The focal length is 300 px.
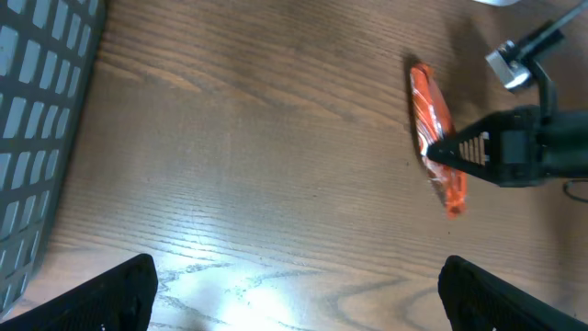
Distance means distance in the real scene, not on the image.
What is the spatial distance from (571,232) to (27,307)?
2.256 ft

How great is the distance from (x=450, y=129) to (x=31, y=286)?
474 millimetres

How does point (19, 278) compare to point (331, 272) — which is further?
point (331, 272)

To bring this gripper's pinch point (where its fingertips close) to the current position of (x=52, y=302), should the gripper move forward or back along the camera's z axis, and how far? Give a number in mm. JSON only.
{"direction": "back", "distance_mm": 30}

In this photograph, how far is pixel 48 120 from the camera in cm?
24.0

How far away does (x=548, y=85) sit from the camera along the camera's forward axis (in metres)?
0.253

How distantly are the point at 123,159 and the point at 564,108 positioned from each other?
0.575 metres

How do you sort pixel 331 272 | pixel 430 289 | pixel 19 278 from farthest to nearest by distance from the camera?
pixel 430 289, pixel 331 272, pixel 19 278

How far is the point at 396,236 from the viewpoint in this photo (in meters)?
0.376

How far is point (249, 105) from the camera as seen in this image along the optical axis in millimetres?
331

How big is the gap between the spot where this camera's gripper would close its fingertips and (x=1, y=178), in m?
0.223

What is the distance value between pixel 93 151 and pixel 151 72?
100mm

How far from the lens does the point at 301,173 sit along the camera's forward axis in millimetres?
348

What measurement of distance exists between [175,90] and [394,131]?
0.844 ft

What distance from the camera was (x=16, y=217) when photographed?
232 millimetres

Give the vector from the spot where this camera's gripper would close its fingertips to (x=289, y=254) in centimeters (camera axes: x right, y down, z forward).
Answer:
(-0.6, 6.9, 25.5)

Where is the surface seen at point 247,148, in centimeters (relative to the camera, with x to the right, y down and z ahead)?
(-5.3, -2.0, 33.4)

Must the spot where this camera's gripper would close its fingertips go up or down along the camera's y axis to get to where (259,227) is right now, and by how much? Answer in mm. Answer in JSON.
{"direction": "down", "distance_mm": 36}

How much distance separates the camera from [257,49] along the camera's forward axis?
0.329 m

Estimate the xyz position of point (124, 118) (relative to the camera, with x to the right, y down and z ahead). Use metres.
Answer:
(-0.177, -0.050, 0.307)

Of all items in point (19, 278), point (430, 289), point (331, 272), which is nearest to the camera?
point (19, 278)

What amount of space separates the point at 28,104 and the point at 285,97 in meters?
0.222

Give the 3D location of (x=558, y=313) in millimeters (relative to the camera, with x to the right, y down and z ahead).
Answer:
(54, 30, 60)

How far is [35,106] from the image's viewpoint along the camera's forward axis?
0.706 feet

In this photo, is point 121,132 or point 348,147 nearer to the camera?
point 121,132

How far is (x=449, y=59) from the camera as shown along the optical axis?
0.378m

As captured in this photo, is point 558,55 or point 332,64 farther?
point 558,55
